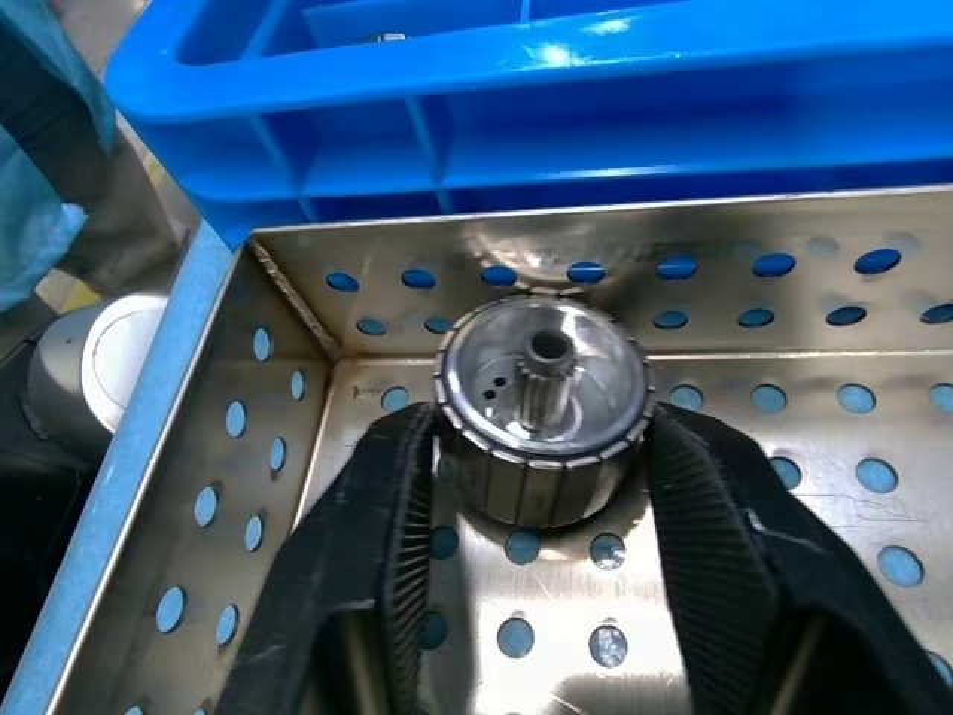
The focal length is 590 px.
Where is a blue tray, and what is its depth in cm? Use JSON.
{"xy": [286, 118], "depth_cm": 9.4}
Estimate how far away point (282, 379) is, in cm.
11.3
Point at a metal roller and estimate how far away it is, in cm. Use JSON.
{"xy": [544, 391], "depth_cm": 8.7}
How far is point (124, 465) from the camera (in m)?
0.143
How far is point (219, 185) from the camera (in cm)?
10.9
